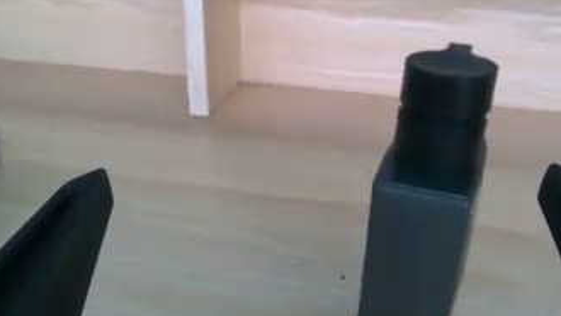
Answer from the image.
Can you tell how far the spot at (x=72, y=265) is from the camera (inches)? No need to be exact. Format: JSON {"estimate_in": 4}
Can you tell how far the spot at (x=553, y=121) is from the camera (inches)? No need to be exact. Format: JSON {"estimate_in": 19}
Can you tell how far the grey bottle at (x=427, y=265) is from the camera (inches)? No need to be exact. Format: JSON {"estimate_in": 8}
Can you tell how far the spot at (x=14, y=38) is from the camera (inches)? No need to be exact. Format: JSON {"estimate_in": 25}
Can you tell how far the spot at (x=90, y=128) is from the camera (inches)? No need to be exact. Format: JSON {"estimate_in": 19}
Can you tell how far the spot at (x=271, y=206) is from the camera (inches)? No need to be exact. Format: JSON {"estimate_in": 15}
